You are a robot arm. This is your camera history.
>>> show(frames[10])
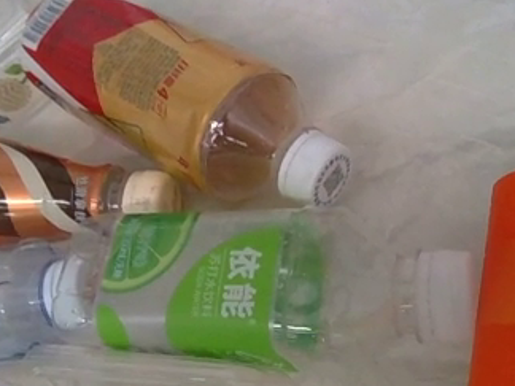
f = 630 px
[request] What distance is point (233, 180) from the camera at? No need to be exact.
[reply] 28 centimetres
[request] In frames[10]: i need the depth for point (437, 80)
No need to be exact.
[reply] 30 centimetres
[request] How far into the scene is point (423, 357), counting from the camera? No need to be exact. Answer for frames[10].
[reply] 24 centimetres
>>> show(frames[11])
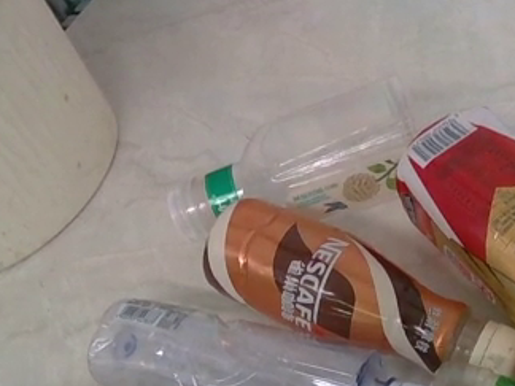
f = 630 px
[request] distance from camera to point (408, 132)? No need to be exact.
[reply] 35 centimetres
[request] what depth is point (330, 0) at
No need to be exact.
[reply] 56 centimetres
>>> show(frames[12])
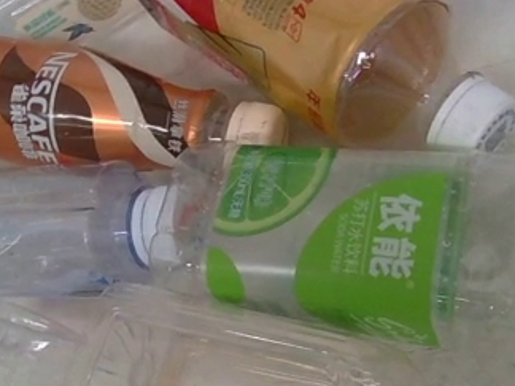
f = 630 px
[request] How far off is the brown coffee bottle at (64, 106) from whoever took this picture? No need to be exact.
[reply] 26 centimetres
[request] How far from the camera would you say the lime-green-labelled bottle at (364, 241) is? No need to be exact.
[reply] 18 centimetres
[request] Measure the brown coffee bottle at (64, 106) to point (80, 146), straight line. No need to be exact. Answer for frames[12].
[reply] 2 centimetres
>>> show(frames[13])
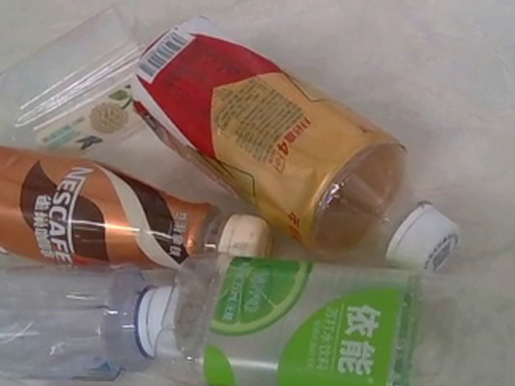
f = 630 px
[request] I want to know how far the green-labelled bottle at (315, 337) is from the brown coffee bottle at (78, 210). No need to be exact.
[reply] 14 centimetres
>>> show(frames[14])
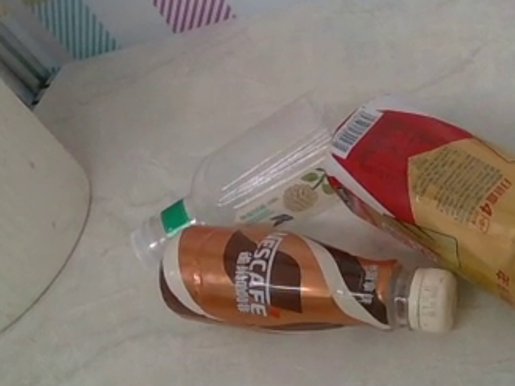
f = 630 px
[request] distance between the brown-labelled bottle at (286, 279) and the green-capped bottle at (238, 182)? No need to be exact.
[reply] 9 centimetres
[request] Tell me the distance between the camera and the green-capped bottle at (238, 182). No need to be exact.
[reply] 39 centimetres
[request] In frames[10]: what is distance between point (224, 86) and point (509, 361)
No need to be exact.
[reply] 15 centimetres
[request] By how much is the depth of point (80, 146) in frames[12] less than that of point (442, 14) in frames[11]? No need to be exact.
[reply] 22 centimetres
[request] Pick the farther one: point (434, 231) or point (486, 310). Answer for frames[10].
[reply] point (434, 231)
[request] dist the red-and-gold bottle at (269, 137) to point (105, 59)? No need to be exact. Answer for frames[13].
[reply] 13 centimetres
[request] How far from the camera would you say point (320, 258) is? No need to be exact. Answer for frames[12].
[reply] 19 centimetres
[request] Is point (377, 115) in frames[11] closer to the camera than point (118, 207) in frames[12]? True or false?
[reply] false
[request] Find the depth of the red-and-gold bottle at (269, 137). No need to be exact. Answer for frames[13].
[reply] 28 centimetres
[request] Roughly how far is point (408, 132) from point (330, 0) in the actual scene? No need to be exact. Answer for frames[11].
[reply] 25 centimetres
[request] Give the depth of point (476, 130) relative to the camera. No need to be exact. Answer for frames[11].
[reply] 31 centimetres
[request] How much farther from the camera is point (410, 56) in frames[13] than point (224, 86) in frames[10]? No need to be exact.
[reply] 11 centimetres
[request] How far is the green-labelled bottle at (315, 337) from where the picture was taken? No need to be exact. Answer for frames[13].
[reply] 23 centimetres
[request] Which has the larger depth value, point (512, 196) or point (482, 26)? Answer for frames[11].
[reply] point (482, 26)
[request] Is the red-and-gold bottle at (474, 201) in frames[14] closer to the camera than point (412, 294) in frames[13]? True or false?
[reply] false
